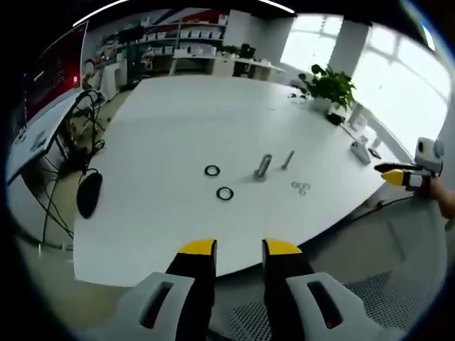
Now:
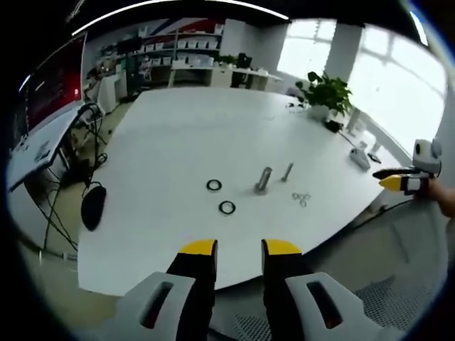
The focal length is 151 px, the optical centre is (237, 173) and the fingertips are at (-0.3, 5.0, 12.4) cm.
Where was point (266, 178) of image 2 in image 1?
[265, 165]
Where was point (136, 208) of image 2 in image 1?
[132, 195]
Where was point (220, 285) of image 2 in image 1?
[218, 273]
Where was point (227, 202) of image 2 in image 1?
[225, 188]
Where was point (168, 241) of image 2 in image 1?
[164, 228]
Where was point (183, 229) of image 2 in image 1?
[180, 215]
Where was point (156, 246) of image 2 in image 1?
[151, 235]
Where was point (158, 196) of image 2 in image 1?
[155, 182]
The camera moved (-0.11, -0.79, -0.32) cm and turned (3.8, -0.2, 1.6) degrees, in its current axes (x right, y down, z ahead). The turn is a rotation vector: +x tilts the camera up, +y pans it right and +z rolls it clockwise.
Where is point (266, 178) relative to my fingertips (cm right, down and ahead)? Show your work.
Same point in image 1: (265, 165)
Lens distortion: small
Without the rotation = (265, 165) rotated by (-3.8, 0.2, -1.6) degrees = (265, 174)
Shift in y = 174 - 178 = -4 px, too small to triangulate
Depth by eye: about 32.4 cm
Right of the camera = (x - centre x) * depth / focal length = (266 - 237) * 32.4 / 151 = 6.2 cm
Down from the camera = (y - centre y) * depth / focal length = (178 - 173) * 32.4 / 151 = 1.1 cm
Offset = (right, down, depth) - fingertips = (6.2, 1.1, 32.4) - (-0.3, 5.0, 12.4) = (6.5, -3.9, 20.0) cm
Would closing now pinch that exact spot? no
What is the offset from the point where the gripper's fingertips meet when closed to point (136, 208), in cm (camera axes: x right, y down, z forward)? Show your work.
Same point in image 1: (132, 195)
Lens distortion: too large to triangulate
Depth by eye: about 26.2 cm
Right of the camera: about -21.4 cm
Down from the camera: about 7.4 cm
Offset = (right, down, depth) - fingertips = (-21.4, 7.4, 26.2) - (-0.3, 5.0, 12.4) = (-21.1, 2.4, 13.8) cm
Would closing now pinch that exact spot? no
